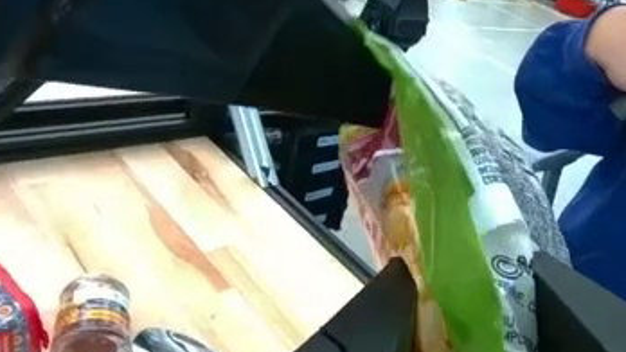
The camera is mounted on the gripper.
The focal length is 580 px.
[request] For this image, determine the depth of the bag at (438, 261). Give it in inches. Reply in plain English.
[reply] The depth of the bag at (438, 261) is 3.7 in.
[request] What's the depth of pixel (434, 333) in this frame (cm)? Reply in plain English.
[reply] The z-distance from the camera to pixel (434, 333) is 9.0 cm.
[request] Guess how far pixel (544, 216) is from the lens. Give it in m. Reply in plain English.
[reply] From the viewpoint of this photo, pixel (544, 216) is 0.103 m away.
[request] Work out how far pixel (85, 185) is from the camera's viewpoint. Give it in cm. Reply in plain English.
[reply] Looking through the camera, pixel (85, 185) is about 54.5 cm away.
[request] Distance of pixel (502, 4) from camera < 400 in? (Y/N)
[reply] Y.
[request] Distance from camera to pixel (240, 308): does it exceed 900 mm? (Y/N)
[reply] N.
